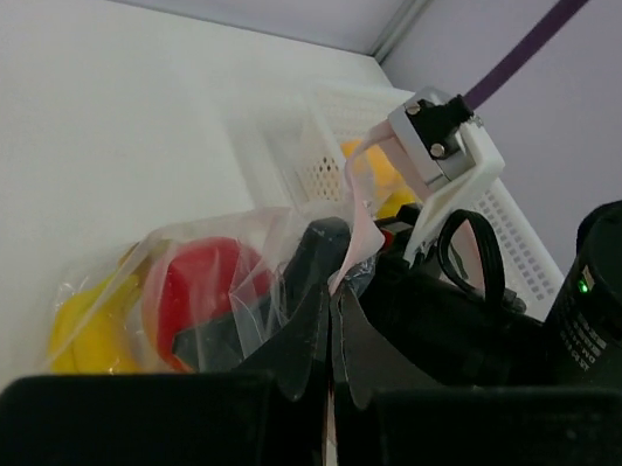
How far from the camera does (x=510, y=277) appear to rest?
1.822 feet

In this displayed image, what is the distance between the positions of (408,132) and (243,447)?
16.8cm

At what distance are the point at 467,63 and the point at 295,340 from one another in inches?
30.24

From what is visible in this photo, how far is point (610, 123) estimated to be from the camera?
23.61 inches

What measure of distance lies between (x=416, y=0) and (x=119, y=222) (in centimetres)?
66.0

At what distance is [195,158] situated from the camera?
48.2cm

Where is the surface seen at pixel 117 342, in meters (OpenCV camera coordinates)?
(-0.127, 0.072, 0.302)

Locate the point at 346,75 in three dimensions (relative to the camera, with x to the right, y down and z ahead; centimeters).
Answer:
(5.9, -25.9, 75.0)

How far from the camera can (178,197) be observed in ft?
1.452

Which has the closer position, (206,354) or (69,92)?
(206,354)

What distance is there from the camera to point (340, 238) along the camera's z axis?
16.3 cm

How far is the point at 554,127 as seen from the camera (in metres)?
0.656

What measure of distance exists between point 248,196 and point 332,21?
1.437 feet

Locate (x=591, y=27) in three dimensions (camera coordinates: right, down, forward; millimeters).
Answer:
(382, -281, 606)

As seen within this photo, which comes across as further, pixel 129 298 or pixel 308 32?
pixel 308 32

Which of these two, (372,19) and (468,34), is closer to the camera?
(468,34)

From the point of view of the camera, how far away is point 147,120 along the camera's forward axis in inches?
18.82

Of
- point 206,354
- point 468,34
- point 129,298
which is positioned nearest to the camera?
point 206,354

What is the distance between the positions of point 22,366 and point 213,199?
220 millimetres

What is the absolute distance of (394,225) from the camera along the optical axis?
19.9 centimetres

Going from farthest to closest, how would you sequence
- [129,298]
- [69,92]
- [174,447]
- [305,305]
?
[69,92] → [129,298] → [305,305] → [174,447]

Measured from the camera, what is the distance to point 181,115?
507 mm

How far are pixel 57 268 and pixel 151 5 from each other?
0.425 m
